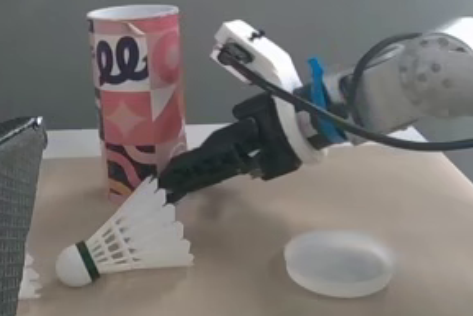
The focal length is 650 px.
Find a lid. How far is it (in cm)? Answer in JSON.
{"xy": [339, 266], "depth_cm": 40.3}
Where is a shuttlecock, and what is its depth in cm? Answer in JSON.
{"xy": [128, 239], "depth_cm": 40.1}
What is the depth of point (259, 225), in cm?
48.5
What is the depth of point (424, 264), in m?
0.409
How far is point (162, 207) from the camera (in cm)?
43.0
